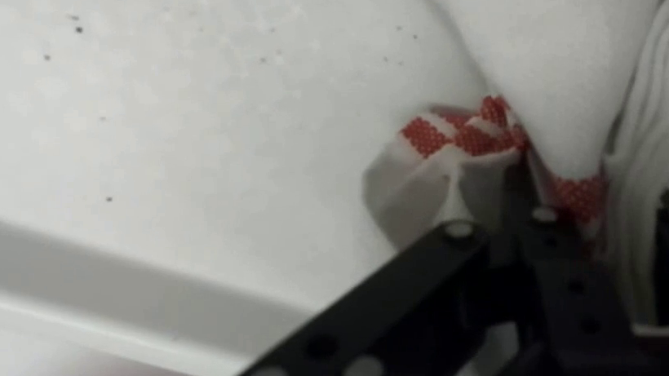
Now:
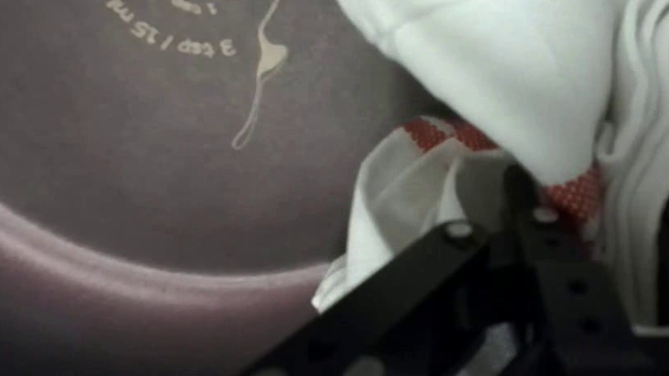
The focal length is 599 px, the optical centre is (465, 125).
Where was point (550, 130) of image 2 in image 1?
moved
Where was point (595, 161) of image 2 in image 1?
moved
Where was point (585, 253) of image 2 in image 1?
on the gripper
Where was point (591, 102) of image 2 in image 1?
moved
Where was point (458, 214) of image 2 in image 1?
moved
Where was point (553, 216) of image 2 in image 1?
on the gripper
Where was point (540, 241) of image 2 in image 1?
on the gripper
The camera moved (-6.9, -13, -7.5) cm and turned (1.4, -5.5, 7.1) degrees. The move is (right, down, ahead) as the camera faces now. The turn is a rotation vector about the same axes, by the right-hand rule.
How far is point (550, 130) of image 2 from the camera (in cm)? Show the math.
Match in image 1: it moved, so can't triangulate
Depth by eye ≈ 13.7 cm
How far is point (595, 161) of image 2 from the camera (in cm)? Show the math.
Match in image 1: it moved, so can't triangulate
Depth by eye ≈ 14.0 cm
